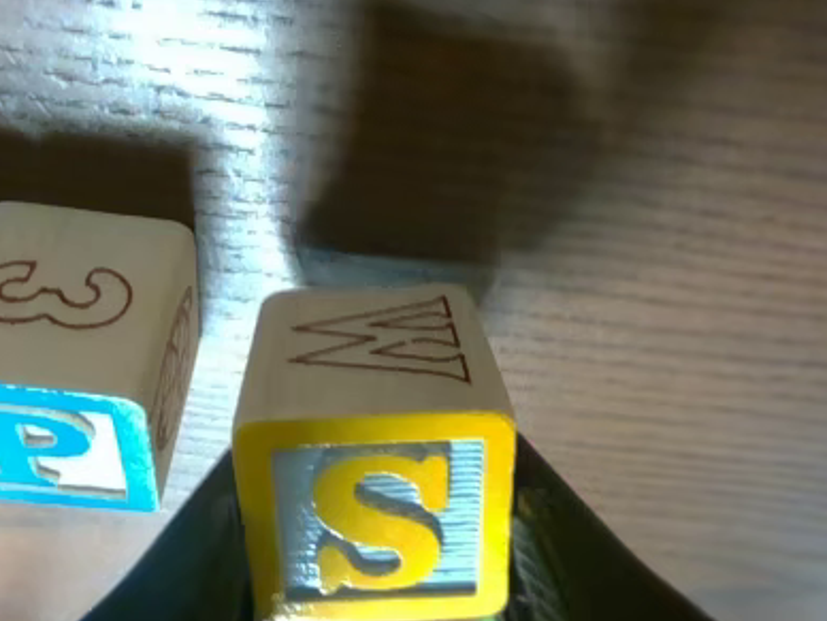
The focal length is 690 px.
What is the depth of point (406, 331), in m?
0.091
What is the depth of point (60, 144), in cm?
9.2
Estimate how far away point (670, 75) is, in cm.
8.2
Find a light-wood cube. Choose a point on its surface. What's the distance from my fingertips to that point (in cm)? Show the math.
Where the fingertips would meet: pixel (356, 494), depth ≈ 9.5 cm
Light-wood cube: pixel (376, 423), depth ≈ 7.6 cm
Ahead = object depth - fingertip depth = 7.6 - 9.5 = -1.9 cm
Right of the fingertips ≈ 0.2 cm
Down from the fingertips ≈ -1.5 cm
Distance = √(ahead² + right² + down²) = √((-1.9)² + 0.2² + (-1.5)²) = 2.4 cm
